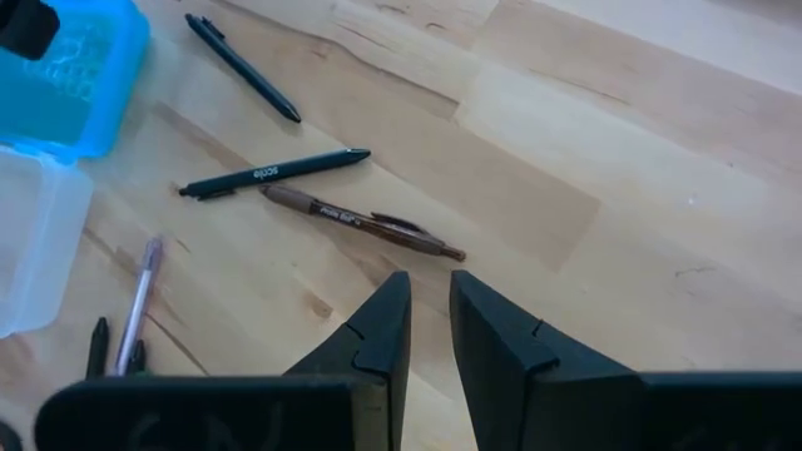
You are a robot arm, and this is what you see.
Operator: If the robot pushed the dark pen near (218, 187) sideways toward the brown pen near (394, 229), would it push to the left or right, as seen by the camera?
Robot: right
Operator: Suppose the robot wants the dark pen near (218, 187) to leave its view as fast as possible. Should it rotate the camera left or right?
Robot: right
